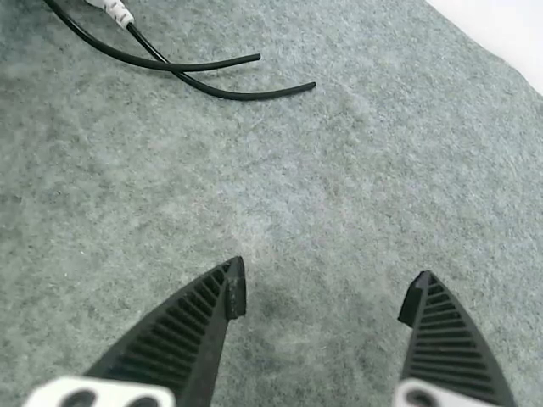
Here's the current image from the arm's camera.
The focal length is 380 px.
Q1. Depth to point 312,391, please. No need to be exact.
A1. 0.17 meters

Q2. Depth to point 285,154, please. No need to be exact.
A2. 0.22 meters

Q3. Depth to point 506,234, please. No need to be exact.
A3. 0.25 meters

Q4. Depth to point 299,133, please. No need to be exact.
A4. 0.23 meters

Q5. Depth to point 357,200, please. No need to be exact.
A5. 0.22 meters

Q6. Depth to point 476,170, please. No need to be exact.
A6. 0.27 meters

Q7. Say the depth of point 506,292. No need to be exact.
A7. 0.23 meters

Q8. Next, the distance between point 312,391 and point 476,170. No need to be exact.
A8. 0.19 meters

